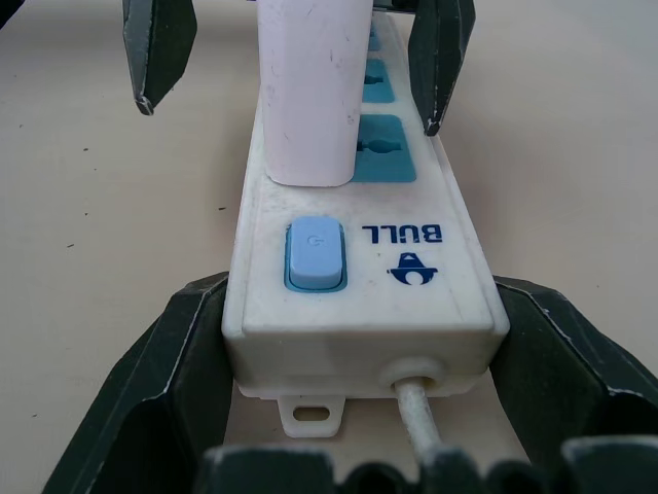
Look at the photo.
Point (39, 235) sits 12.8 cm from the camera.
The camera sees point (271, 44) at a depth of 8.1 cm.
Along the camera's viewing axis, point (323, 15) is 7.6 cm out.
Comparing how far point (430, 157) and point (219, 350) are from the camera, the farther is point (430, 157).
The distance between the lens and point (346, 406) is 10.1 cm.
